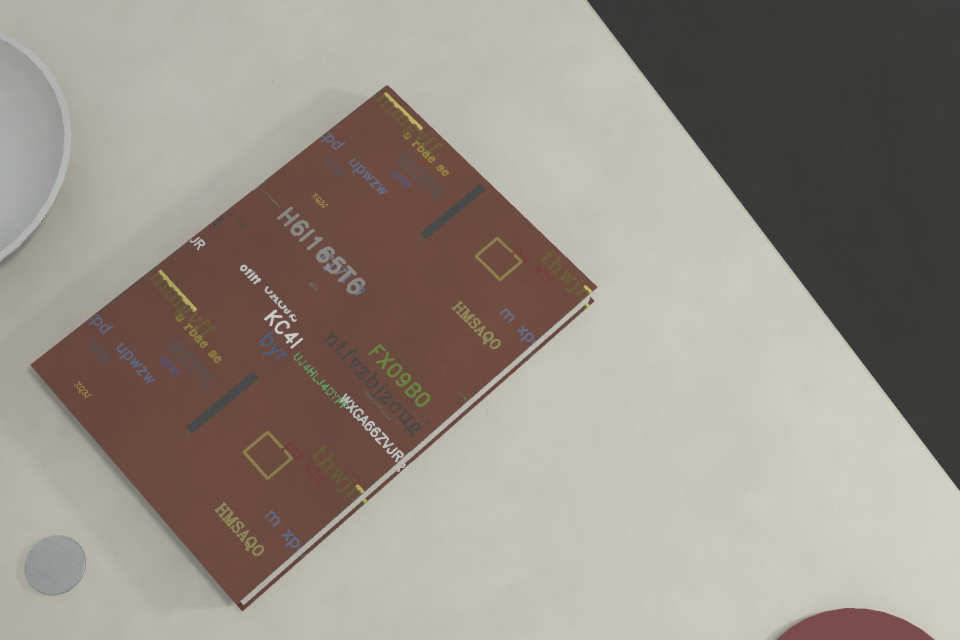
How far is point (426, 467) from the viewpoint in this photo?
0.585m

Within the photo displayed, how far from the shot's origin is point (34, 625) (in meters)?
0.560

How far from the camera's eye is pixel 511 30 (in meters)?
0.664

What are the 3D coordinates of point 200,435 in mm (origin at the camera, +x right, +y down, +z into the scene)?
(-115, 47, 573)

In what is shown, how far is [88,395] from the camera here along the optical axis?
1.899ft

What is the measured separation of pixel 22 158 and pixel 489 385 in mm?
237

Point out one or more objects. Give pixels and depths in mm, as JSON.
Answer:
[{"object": "book", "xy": [314, 341], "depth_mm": 588}]

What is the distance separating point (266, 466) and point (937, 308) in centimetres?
64.8

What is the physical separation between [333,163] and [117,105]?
11.2cm

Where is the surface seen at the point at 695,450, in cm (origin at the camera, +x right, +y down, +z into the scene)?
(9.1, 5.5, 58.8)

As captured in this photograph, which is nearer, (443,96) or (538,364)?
(538,364)

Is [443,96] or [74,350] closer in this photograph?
[74,350]

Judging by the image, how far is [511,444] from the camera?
1.932ft

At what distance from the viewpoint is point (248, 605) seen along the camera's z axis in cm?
56.3

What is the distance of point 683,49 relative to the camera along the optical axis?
3.973ft

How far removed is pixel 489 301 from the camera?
59.5 centimetres

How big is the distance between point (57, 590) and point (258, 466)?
95 mm
